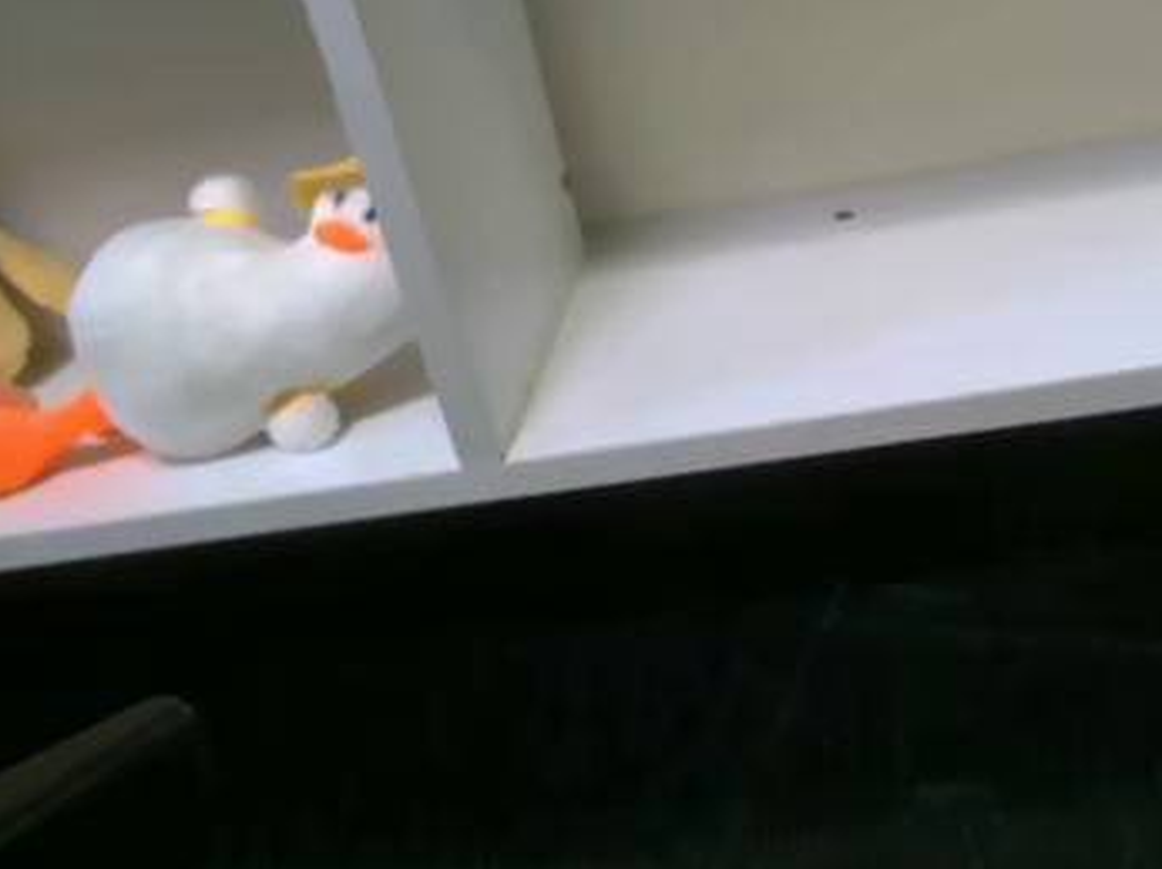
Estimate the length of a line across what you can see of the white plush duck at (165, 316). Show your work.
True span ~ 7.3 cm
Edge pixels: (151, 226), (187, 454)
Span in pixels = sqrt((187 - 151)**2 + (454 - 226)**2) = 231 px
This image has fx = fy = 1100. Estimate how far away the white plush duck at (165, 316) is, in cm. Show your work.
Depth = focal length * true span / span in pixels = 1100 * 7.3 / 231 = 34.8 cm
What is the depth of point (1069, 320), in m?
0.334
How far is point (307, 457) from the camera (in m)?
0.346
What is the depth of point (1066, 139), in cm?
47.6
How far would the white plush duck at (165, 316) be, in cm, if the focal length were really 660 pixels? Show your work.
Depth = focal length * true span / span in pixels = 660 * 7.3 / 231 = 20.9 cm
